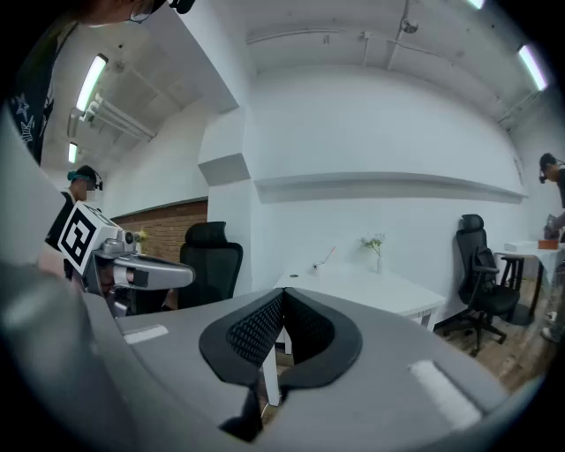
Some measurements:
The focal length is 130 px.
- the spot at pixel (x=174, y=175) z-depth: 122.2 cm
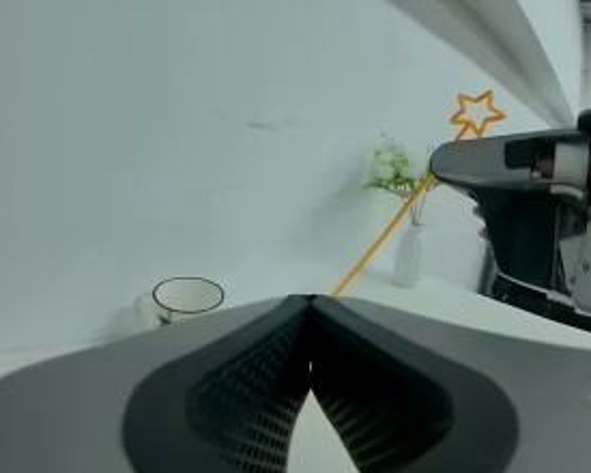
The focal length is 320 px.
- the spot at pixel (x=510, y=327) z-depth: 52.4 cm
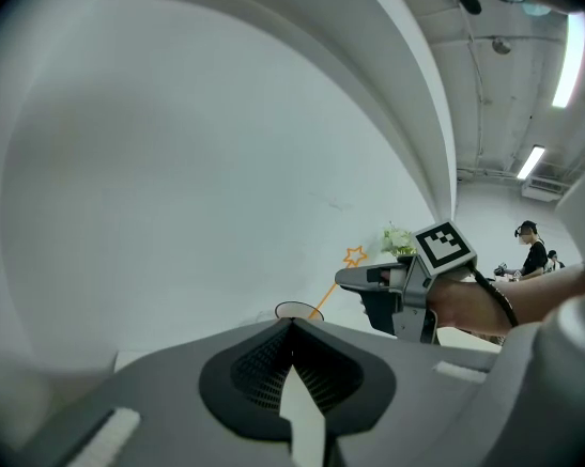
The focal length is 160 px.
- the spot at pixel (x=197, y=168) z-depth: 18.1 cm
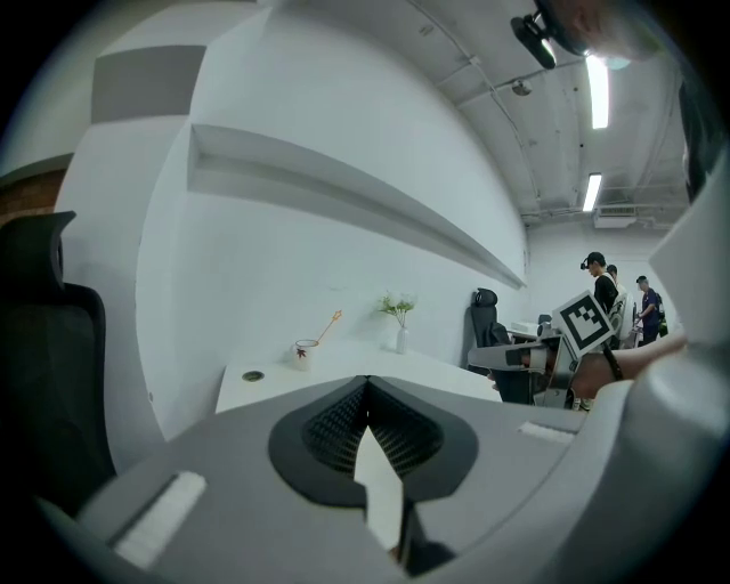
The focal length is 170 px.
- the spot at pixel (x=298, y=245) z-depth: 59.8 cm
